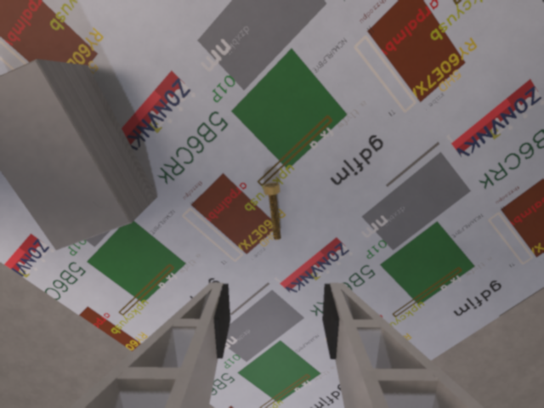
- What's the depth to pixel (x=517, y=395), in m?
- Estimated at 1.510m.
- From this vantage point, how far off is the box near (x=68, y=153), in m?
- 0.163m.
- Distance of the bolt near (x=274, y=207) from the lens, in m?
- About 0.217m.
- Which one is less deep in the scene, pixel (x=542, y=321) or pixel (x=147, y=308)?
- I'd say pixel (x=147, y=308).
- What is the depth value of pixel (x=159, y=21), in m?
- 0.184m or so.
